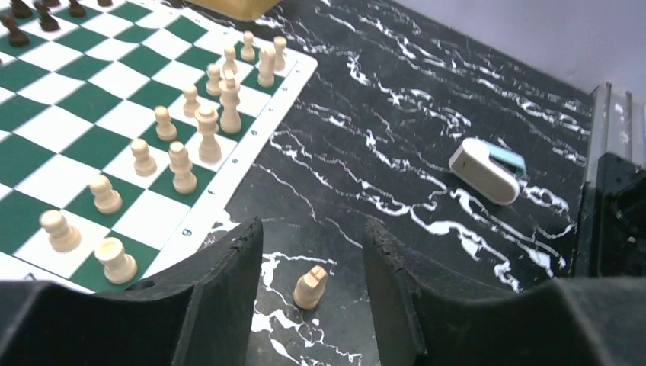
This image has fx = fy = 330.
How far must the arm move sideways so the gripper is aligned with the dark brown pawn near (19, 40)? Roughly is fine. left by 0.27m
Tool tip moves 0.4m along its heading. Still short of the dark brown pawn near (19, 40) afterwards? no
